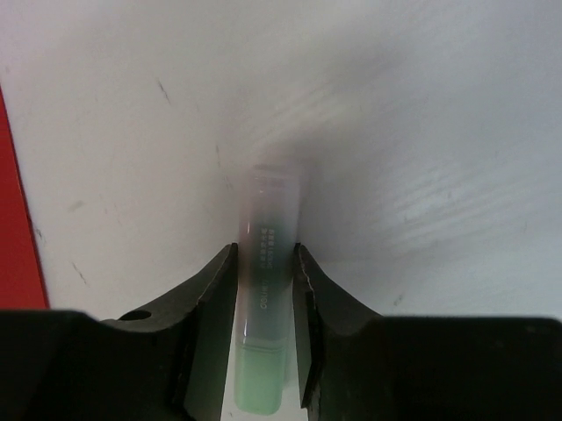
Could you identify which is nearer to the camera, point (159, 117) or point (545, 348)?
point (545, 348)

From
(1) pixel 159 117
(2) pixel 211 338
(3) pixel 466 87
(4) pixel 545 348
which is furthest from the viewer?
(1) pixel 159 117

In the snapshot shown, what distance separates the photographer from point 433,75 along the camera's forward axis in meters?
0.116

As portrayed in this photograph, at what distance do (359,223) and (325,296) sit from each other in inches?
2.19

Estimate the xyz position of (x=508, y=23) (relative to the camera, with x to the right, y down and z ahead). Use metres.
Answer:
(0.072, -0.061, 0.107)

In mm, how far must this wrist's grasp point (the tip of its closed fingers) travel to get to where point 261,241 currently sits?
12

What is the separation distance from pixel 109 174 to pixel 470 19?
0.501 feet

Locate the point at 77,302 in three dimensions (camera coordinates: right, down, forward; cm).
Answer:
(-11.2, 4.8, 18.7)

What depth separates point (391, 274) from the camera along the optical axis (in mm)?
143

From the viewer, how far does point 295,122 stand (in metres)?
0.131

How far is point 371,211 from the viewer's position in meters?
0.136

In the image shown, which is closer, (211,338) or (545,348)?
(545,348)

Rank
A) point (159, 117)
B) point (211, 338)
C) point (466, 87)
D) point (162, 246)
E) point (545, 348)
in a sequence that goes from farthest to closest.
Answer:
point (162, 246)
point (159, 117)
point (466, 87)
point (211, 338)
point (545, 348)

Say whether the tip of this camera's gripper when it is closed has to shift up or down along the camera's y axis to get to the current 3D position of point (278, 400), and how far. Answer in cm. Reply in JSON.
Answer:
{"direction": "down", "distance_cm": 7.1}

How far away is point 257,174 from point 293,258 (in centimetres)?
3.7

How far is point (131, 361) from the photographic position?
4.8 centimetres

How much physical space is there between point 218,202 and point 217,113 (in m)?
0.037

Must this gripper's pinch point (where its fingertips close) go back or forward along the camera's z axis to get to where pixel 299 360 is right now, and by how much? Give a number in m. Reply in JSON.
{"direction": "back", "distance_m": 0.036}

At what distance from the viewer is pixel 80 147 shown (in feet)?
0.506

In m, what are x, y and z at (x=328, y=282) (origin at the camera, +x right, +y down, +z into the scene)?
(0.014, 0.020, 0.101)

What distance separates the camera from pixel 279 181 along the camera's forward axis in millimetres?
135

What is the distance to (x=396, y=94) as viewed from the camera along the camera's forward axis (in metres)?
0.120

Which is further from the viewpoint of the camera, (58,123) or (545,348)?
(58,123)

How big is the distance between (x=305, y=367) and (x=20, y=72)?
167mm

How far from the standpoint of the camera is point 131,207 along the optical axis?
15.9 cm

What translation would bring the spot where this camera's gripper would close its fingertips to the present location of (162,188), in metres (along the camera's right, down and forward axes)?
(-0.047, -0.029, 0.003)

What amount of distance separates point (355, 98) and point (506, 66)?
4.9cm
